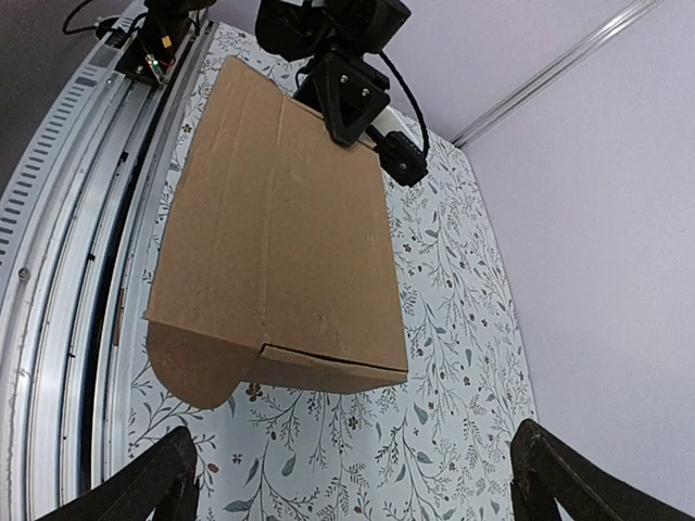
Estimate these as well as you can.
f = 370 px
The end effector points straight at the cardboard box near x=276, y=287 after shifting 33 mm left and 7 mm up.
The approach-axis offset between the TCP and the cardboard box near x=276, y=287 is 80 mm.
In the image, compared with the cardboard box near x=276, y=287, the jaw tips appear lower.
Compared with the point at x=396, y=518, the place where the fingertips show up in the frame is higher.
